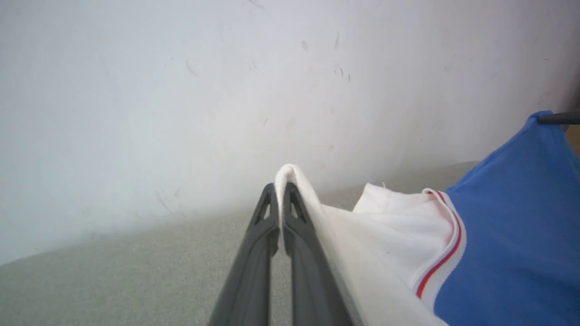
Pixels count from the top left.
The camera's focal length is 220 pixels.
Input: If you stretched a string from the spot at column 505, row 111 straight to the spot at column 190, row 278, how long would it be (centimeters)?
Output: ~85.7 cm
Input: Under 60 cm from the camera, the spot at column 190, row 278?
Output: Yes
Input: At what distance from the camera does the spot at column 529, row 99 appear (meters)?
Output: ~0.613 m
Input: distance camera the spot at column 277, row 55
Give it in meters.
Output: ~0.401 m
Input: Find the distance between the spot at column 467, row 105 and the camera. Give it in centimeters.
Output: ~56.5 cm
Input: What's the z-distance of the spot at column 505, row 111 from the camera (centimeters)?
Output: ~60.9 cm
